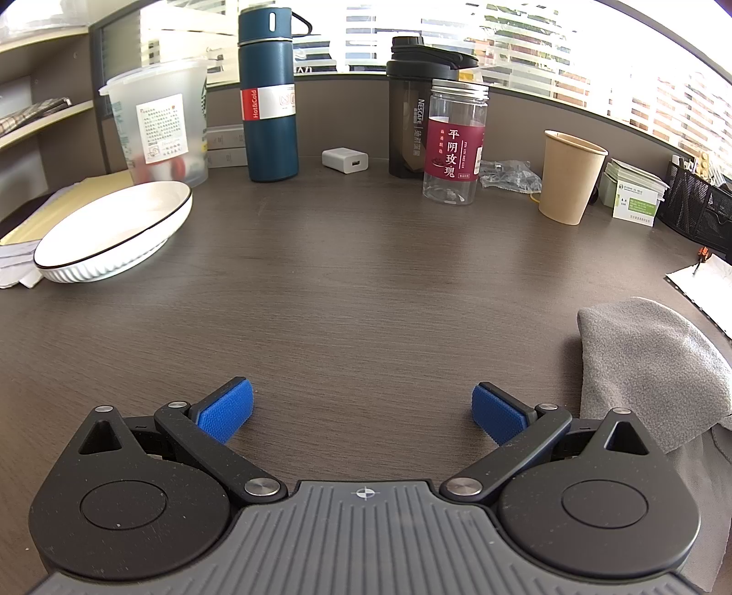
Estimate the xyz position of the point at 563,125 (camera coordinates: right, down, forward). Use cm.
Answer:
(29.4, -26.8, 39.3)

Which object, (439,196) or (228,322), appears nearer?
(228,322)

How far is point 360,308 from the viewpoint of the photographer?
207mm

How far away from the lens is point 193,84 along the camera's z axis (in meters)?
0.315

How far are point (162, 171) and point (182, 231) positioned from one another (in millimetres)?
140

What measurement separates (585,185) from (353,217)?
25.1 cm

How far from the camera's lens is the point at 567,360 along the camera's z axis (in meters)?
0.174

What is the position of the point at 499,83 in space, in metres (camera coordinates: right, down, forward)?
(0.192, -0.320, 0.389)

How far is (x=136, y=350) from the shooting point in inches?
6.77

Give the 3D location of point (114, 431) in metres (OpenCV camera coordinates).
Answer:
(-0.067, 0.033, 0.068)

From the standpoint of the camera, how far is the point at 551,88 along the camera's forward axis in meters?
0.373

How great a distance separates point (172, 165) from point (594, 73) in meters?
0.615

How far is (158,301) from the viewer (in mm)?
208

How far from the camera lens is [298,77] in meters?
0.408

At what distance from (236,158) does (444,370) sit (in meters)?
0.440

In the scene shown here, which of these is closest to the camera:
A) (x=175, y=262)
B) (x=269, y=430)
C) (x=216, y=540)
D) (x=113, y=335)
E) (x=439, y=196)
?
(x=216, y=540)

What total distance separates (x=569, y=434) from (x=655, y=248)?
0.394 metres

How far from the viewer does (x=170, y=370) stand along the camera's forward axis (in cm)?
16.3

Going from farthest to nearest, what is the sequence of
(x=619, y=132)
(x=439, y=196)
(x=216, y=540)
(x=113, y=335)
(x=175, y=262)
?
(x=619, y=132) → (x=439, y=196) → (x=175, y=262) → (x=113, y=335) → (x=216, y=540)

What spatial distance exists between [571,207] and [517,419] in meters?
0.314

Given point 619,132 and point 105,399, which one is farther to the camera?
point 619,132

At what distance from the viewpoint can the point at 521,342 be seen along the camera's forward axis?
18.6 centimetres

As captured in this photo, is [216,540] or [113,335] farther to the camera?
[113,335]
